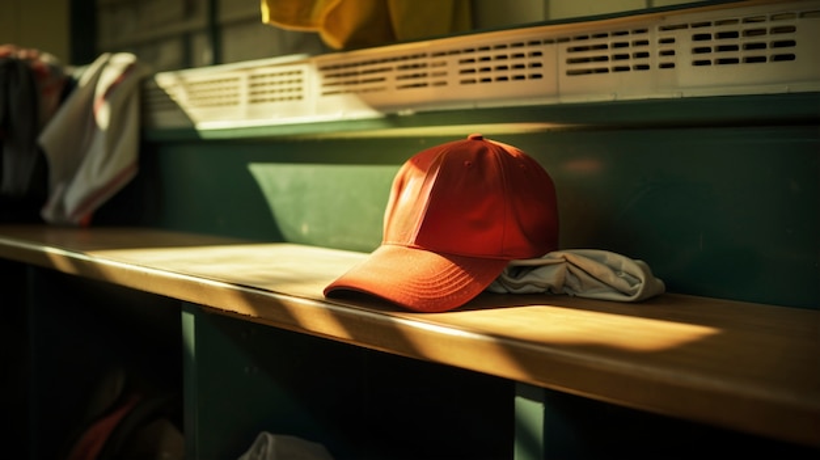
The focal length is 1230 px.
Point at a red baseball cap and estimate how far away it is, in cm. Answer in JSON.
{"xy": [456, 226], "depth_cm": 120.3}
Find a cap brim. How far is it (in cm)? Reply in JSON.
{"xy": [419, 278], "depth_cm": 116.6}
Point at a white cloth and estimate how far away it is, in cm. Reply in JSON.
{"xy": [580, 275], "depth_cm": 124.4}
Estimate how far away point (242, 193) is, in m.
1.858
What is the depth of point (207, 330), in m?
1.364
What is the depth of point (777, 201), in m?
1.234
